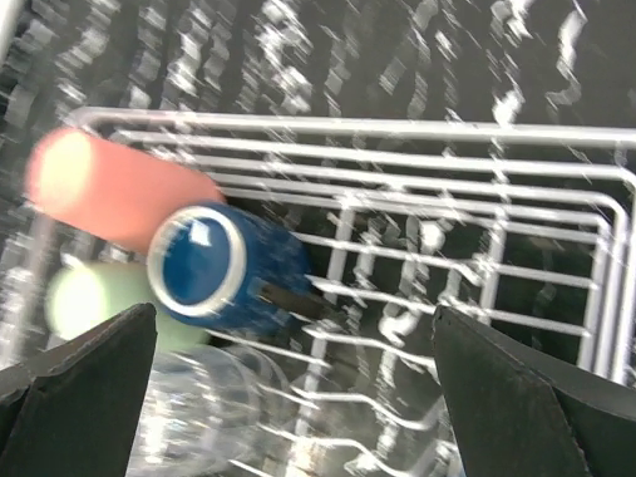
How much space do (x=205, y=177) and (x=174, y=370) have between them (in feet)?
0.612

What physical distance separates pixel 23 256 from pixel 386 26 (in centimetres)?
45.6

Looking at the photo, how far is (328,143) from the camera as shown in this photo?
43.1cm

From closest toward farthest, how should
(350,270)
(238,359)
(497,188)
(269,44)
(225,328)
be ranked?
1. (225,328)
2. (238,359)
3. (497,188)
4. (350,270)
5. (269,44)

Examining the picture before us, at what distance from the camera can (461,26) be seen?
41.4 centimetres

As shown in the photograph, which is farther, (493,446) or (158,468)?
(158,468)

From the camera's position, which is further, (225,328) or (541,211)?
(541,211)

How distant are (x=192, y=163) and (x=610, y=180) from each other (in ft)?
1.156

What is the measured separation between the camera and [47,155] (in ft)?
1.082

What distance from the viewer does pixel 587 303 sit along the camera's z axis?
0.330 meters

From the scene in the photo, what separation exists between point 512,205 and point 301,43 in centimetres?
24.8

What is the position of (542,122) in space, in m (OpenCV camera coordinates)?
(0.165, -0.085, 0.371)

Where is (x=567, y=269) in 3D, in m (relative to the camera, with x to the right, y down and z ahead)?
(0.170, 0.021, 0.340)

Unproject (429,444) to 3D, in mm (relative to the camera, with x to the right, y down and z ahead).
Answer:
(78, 145, 342)

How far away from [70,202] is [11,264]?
0.304 metres

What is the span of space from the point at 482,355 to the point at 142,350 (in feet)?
0.295

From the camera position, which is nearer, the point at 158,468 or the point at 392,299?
the point at 158,468

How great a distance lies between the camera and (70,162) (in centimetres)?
31.8

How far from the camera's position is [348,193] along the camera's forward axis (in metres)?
0.412

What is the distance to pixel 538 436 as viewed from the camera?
0.280 ft

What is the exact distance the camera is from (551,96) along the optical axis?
1.226ft

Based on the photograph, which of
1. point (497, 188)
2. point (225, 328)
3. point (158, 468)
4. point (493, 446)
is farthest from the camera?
point (497, 188)

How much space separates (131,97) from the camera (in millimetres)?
536
